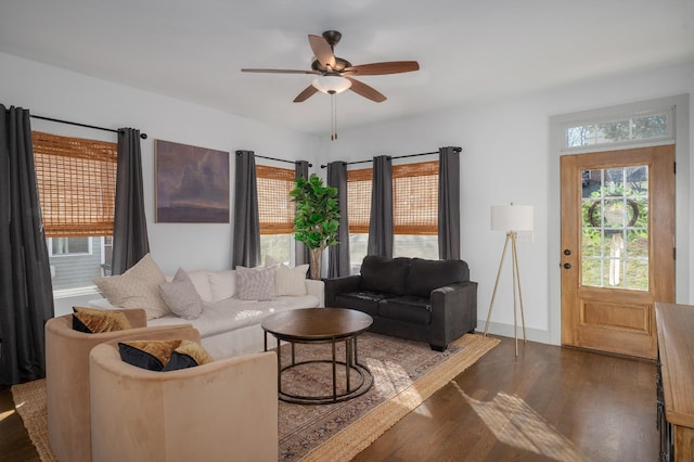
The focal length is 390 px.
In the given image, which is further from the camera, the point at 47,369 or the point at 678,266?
the point at 678,266

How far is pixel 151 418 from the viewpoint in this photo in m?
1.44

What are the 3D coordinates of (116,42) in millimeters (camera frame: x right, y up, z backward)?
(-1873, 1529, -3131)

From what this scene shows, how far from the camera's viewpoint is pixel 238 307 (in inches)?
160

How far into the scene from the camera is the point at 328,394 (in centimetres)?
301

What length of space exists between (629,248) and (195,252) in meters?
4.84

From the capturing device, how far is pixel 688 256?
143 inches

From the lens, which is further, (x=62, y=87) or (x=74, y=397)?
(x=62, y=87)

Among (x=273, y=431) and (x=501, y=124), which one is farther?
(x=501, y=124)

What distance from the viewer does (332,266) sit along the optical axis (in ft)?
20.0

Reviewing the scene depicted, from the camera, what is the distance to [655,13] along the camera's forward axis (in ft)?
8.97

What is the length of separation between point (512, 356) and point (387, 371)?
4.63ft

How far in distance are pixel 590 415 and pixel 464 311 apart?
1.77m

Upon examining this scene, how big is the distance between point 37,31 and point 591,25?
4216 millimetres

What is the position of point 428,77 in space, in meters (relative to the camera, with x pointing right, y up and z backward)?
(0.83, 1.56, -3.91)

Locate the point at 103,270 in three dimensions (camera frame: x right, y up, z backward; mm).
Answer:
(-2580, -419, -4082)

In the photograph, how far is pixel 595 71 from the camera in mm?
3785

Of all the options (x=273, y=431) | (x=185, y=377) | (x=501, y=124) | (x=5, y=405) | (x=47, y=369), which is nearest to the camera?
(x=185, y=377)

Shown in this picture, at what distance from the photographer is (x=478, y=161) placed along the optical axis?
4910 millimetres

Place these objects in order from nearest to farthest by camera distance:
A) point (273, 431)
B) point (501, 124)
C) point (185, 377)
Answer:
1. point (185, 377)
2. point (273, 431)
3. point (501, 124)

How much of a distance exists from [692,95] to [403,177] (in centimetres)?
314

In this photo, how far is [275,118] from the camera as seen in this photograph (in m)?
5.40

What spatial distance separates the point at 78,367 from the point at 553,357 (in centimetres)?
405
